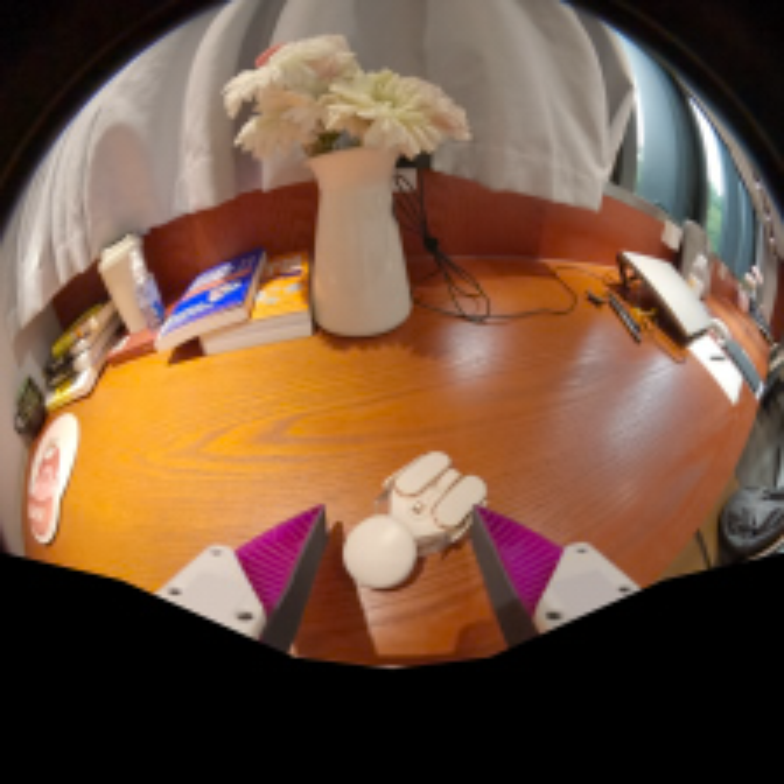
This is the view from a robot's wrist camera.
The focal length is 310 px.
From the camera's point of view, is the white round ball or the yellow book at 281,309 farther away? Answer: the yellow book
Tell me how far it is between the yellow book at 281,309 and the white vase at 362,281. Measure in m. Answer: They're about 0.106 m apart.
